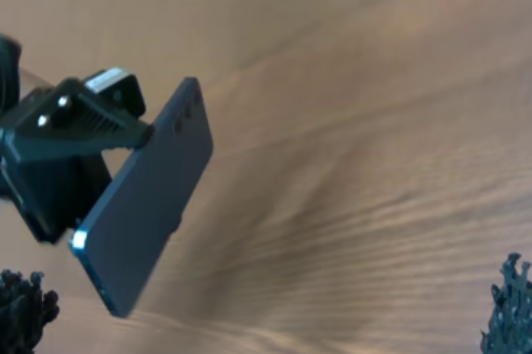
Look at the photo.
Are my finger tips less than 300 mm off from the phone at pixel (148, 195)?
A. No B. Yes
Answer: B
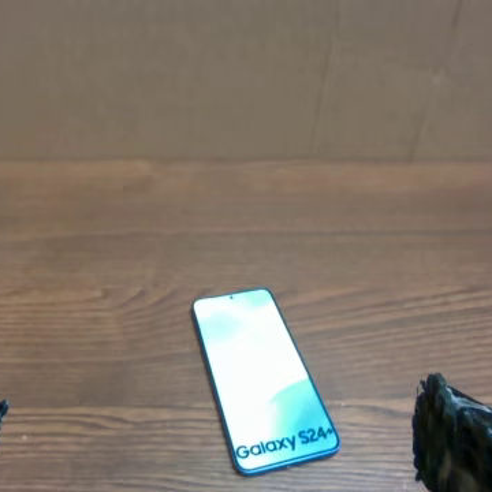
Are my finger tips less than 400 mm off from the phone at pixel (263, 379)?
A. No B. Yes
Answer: B
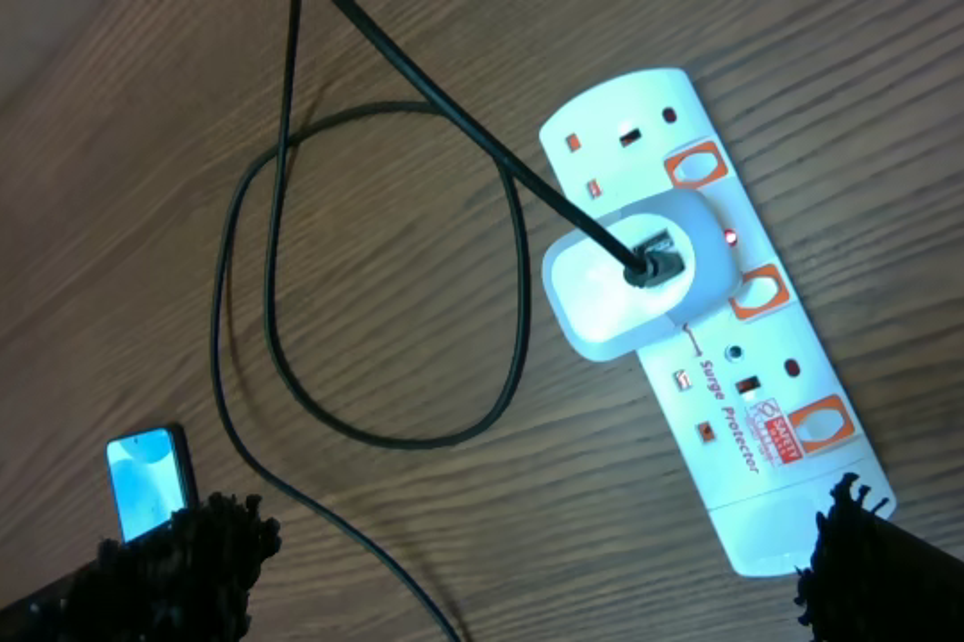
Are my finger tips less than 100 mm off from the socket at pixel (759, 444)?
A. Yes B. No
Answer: B
